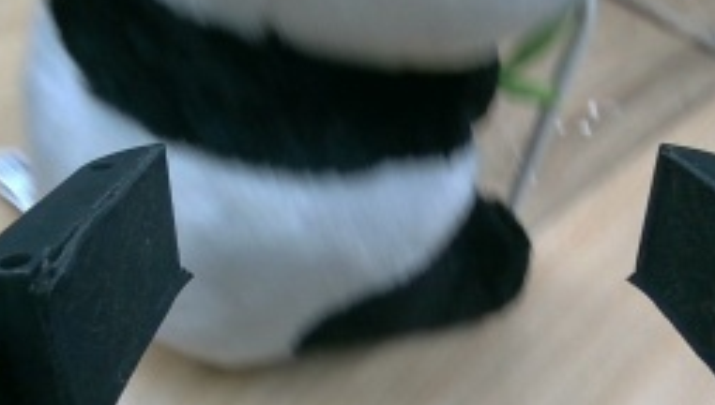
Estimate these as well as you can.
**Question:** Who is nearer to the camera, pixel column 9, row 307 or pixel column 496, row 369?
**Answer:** Pixel column 9, row 307 is the nearer one.

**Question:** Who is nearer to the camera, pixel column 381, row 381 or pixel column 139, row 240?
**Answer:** Pixel column 139, row 240 is the nearer one.

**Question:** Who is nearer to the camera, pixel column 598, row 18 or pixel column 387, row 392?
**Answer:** Pixel column 387, row 392 is the nearer one.

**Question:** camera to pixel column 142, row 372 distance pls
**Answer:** It's about 19.4 cm away.

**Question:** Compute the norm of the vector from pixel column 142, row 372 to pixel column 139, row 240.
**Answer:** About 11.9 cm apart.

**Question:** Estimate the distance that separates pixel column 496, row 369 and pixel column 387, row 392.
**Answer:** It comes to 4.0 cm.

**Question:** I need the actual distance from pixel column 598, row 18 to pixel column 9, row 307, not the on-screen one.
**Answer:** Looks like 39.4 cm.

